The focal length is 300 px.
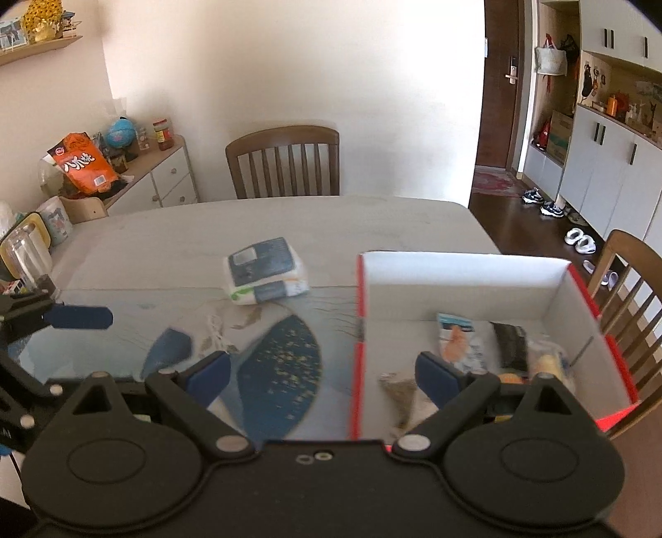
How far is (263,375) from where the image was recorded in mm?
352

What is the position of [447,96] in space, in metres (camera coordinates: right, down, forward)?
(0.501, -0.751, 1.004)

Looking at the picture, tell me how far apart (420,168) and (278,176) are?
61.9 centimetres

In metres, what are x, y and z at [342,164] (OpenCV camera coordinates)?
(0.080, -0.508, 1.255)

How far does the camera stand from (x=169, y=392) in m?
0.078

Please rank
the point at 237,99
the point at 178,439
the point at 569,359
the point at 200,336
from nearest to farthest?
the point at 178,439 → the point at 569,359 → the point at 200,336 → the point at 237,99

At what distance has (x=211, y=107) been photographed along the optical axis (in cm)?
109.3

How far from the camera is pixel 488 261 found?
1.059ft

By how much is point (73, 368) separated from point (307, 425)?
385 mm

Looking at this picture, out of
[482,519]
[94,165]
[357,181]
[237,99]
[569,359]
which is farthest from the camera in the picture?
[357,181]

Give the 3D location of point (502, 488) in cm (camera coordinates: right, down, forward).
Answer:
(3.1, 3.6, 3.8)

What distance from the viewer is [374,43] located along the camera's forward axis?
2.937 ft

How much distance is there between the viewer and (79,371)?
35.3 cm

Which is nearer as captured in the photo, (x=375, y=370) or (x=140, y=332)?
(x=375, y=370)

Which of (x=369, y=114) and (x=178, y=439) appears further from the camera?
(x=369, y=114)

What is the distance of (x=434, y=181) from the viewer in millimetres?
1272

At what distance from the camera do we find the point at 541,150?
207.2 centimetres

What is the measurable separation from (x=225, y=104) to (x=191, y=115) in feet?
0.548

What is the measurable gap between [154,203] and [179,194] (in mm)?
205

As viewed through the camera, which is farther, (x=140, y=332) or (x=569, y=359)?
(x=140, y=332)

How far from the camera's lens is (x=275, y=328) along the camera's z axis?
40.7 centimetres

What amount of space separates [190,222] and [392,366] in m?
0.541

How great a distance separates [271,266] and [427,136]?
1048 millimetres
